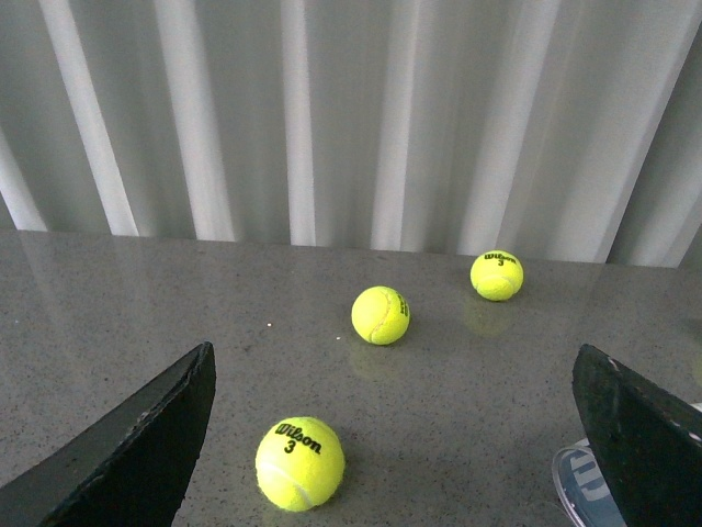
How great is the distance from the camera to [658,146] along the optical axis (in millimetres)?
626

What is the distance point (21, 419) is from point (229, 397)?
18.8 centimetres

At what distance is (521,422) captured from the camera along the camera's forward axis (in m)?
0.427

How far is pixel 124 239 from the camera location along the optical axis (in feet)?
2.334

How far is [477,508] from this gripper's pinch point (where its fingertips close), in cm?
31.3

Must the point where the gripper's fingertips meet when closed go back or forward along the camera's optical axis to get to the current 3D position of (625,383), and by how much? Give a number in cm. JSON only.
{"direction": "back", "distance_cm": 1.8}

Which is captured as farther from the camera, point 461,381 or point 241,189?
point 241,189

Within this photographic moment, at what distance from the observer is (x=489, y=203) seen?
2.197 feet

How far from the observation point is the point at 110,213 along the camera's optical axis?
71.0 cm

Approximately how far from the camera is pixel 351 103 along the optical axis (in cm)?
61.2

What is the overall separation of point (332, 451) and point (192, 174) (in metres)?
0.493

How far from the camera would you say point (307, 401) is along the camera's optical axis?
43.7cm

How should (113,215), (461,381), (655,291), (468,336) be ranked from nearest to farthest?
(461,381)
(468,336)
(655,291)
(113,215)

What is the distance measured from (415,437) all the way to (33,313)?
0.483m

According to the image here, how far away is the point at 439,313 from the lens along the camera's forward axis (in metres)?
0.578

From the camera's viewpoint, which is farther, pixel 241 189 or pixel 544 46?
pixel 241 189

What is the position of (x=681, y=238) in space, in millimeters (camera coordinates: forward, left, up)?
(681, -520, 49)

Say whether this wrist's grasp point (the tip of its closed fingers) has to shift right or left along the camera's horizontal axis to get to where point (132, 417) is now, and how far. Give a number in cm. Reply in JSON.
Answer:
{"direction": "left", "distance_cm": 4.6}

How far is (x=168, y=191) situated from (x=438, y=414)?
1.794ft

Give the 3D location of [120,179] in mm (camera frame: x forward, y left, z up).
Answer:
(657, 348, 137)

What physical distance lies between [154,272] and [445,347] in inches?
16.57

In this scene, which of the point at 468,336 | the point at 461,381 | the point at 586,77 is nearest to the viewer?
the point at 461,381

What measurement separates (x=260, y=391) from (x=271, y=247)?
1.032 feet

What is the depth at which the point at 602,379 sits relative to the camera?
0.293 feet

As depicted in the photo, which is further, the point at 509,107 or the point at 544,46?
the point at 509,107

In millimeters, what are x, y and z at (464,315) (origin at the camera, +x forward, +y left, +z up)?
(577, -150, -60)

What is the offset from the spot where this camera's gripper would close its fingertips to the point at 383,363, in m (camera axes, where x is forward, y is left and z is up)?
(0.387, -0.028, -0.083)
